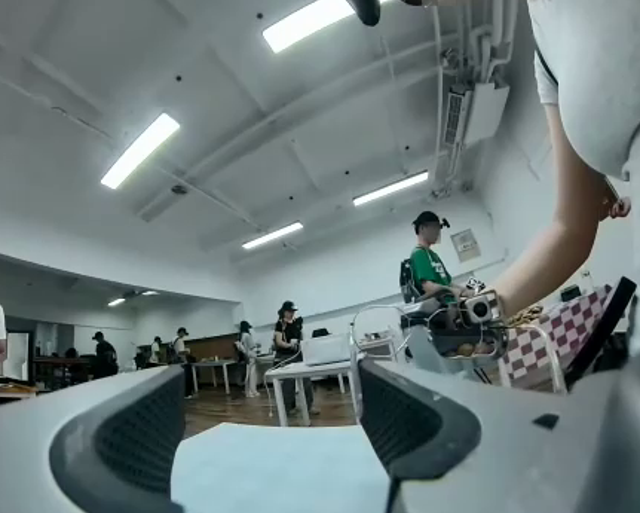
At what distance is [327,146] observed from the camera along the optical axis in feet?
10.163

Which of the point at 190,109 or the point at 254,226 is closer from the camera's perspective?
the point at 190,109

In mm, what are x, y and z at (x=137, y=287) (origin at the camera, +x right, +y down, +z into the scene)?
(-2838, 507, 2777)

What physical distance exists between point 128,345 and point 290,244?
4.851m

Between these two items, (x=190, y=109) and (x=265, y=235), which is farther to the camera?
(x=265, y=235)

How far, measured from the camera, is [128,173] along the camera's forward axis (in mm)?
1622

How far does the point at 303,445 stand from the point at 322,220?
4.359 meters

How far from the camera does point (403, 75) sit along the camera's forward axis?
2165mm

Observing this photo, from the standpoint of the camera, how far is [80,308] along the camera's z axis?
11.030 ft

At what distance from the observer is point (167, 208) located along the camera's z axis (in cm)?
297.4

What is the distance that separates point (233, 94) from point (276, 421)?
158.42 inches

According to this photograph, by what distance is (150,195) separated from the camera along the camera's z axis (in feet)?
9.205

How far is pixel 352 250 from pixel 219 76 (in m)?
3.864

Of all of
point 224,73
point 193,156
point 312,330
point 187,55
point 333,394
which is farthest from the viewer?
point 312,330

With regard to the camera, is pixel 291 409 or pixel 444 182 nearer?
pixel 291 409

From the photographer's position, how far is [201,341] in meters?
4.893

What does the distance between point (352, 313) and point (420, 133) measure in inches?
136.80

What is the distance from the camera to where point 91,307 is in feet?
11.688

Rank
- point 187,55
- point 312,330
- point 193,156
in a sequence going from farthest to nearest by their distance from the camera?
1. point 312,330
2. point 193,156
3. point 187,55

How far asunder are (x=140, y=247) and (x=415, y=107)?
181.55 inches

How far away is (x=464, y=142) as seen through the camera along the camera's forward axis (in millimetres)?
2910

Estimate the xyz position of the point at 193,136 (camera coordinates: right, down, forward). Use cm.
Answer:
(-152.6, -154.7, 232.5)

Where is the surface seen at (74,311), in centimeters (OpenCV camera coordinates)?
(-557.8, 133.1, 322.4)
